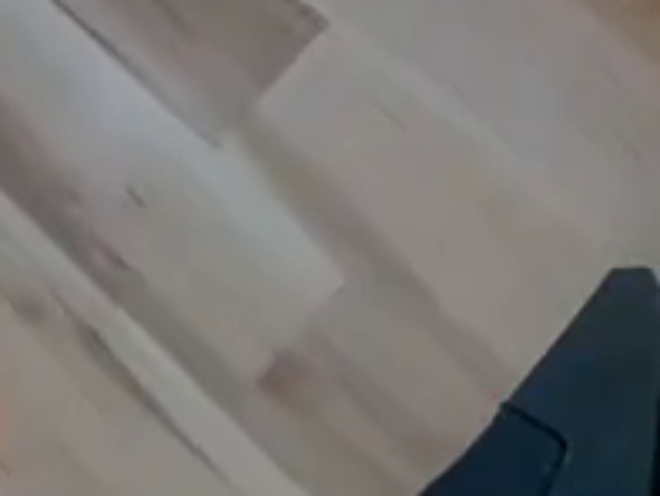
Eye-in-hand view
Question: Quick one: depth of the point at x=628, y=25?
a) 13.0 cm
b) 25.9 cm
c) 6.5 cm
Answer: b

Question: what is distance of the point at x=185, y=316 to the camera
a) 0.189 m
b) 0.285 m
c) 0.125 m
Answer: b

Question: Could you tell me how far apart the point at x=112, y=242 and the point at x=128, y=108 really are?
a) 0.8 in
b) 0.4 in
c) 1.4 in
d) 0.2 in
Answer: c

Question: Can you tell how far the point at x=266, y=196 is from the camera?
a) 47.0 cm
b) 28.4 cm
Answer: b

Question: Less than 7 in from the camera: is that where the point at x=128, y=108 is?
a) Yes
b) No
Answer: b

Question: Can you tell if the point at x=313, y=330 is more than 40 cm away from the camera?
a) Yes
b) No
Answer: b

